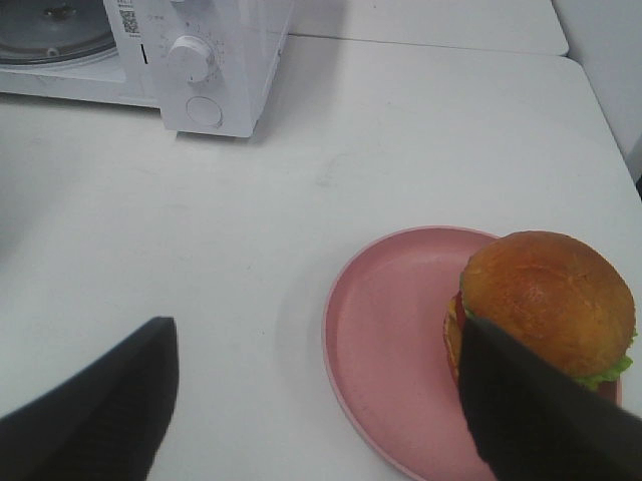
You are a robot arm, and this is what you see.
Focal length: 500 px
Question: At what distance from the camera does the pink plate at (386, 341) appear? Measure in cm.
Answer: The depth is 38.3 cm.

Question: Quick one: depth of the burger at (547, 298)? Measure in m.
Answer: About 0.273 m.

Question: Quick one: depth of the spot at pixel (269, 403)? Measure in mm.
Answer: Close to 352 mm.

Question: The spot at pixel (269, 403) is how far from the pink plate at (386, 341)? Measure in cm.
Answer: Looks like 9.8 cm.

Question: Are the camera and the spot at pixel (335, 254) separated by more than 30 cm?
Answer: Yes.

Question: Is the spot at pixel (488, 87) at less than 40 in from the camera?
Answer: Yes.

